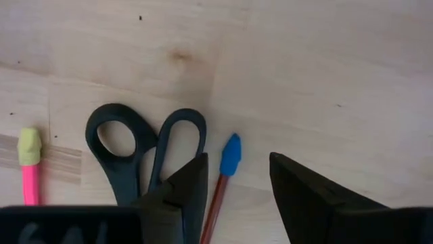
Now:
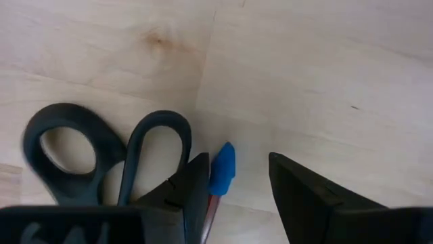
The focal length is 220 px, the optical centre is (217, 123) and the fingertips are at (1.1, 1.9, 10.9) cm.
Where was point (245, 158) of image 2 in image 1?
[249, 146]
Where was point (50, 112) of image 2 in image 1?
[103, 110]
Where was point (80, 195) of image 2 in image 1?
[123, 173]
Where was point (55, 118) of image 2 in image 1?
[107, 115]
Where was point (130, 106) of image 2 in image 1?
[161, 105]
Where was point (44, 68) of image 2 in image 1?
[99, 77]
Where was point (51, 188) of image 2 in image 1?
[103, 167]
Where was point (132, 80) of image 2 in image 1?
[162, 86]
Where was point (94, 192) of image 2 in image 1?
[133, 171]
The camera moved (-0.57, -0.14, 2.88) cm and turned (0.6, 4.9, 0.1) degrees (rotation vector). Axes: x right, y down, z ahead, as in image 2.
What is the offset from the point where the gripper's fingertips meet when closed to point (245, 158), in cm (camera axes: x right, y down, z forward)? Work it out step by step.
In image 1: (249, 146)
Lens distortion: small
Corrected for the turn = (249, 146) rotated by (-0.6, -4.9, -0.1) degrees = (230, 148)
Disparity in x = 230 − 245 = -15 px
Pixels from centre = 230 − 217 = 13 px
Depth = (focal length × move right − pixels from centre × move ahead) / disparity = (220 × (-0.57) − 13 × 2.88) / (-15) = (-125.4 − 37.44) / (-15) = -162.84 / (-15) = 10.9 cm
Right of the camera = (x − centre x) × depth / focal length = (245 − 217) × 10.9 / 220 = 1.4 cm
Down from the camera = (y − centre y) × depth / focal length = (158 − 123) × 10.9 / 220 = 1.7 cm
Offset = (right, down, depth) − fingertips = (1.4, 1.7, 10.9) − (1.1, 1.9, 10.9) = (0.3, -0.2, 0.0) cm
Between the fingers? yes
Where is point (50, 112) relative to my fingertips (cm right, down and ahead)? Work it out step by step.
In image 1: (103, 110)
Lens distortion: small
Corrected for the turn = (103, 110) rotated by (-0.6, -4.9, -0.1) degrees = (78, 112)
Disparity in x = 78 − 50 = 28 px
Pixels from centre = 78 − 217 = -139 px
Depth = (focal length × move right − pixels from centre × move ahead) / disparity = (220 × (-0.57) − (-139) × 2.88) / 28 = (-125.4 − (-400.32)) / 28 = 274.92 / 28 = 9.8 cm
Right of the camera = (x − centre x) × depth / focal length = (50 − 217) × 9.8 / 220 = -7.4 cm
Down from the camera = (y − centre y) × depth / focal length = (112 − 123) × 9.8 / 220 = -0.5 cm
Offset = (right, down, depth) − fingertips = (-7.4, -0.5, 9.8) − (1.1, 1.9, 10.9) = (-8.5, -2.4, -1.1) cm
Between the fingers? no
